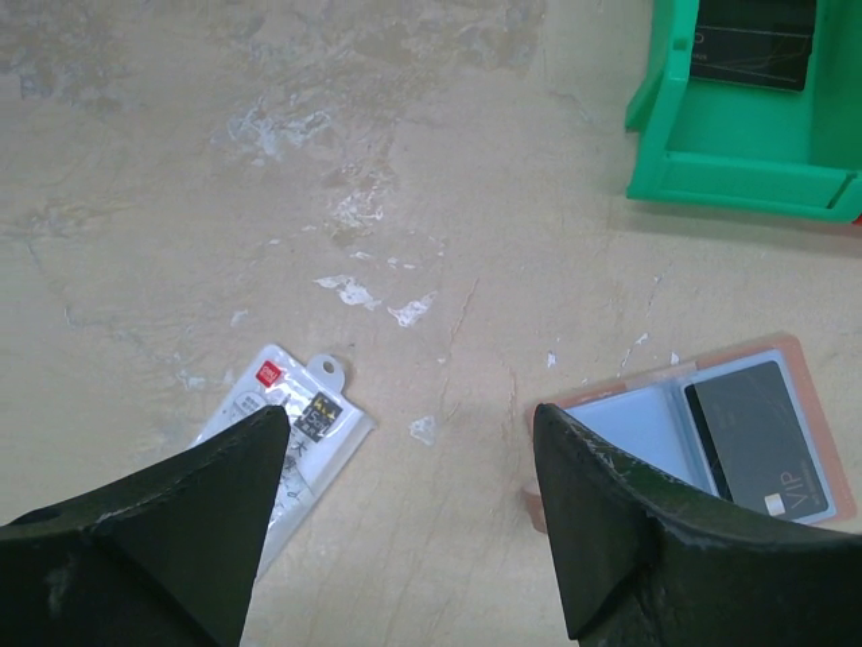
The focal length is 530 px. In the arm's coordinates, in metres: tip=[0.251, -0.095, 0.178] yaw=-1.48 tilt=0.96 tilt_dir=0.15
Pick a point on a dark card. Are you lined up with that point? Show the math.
Dark card: at (758, 438)
Where the gripper would land if lowered straight down: (442, 405)
Error right in the image ≈ 0.175 m
Error up in the image ≈ -0.017 m
Image right, in the arm's axes = (cos(yaw), sin(yaw)) = (cos(-1.48), sin(-1.48)) = (0.091, -0.996)
Image up, in the arm's axes = (-sin(yaw), cos(yaw)) = (0.996, 0.091)
Move = error right × image right + error up × image up = 0.175 × (0.091, -0.996) + (-0.017) × (0.996, 0.091) = (-0.001, -0.176) m
Goal = tip + move = (0.251, -0.095) + (-0.001, -0.176) = (0.250, -0.271) m
Distance to move = √((-0.001)² + (-0.176)²) = 0.176 m
Lined up (within 0.02 m)? 0.176 ≥ 0.02, so no
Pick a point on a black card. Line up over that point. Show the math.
Black card: at (754, 34)
Where the gripper would land if lowered straight down: (442, 405)
Error right in the image ≈ 0.186 m
Error up in the image ≈ 0.218 m
Image right, in the arm's axes = (cos(yaw), sin(yaw)) = (cos(-1.48), sin(-1.48)) = (0.091, -0.996)
Image up, in the arm's axes = (-sin(yaw), cos(yaw)) = (0.996, 0.091)
Move = error right × image right + error up × image up = 0.186 × (0.091, -0.996) + 0.218 × (0.996, 0.091) = (0.234, -0.165) m
Goal = tip + move = (0.251, -0.095) + (0.234, -0.165) = (0.485, -0.260) m
Distance to move = √(0.234² + (-0.165)²) = 0.286 m
Lined up already (within 0.02 m)? 0.286 ≥ 0.02, so no
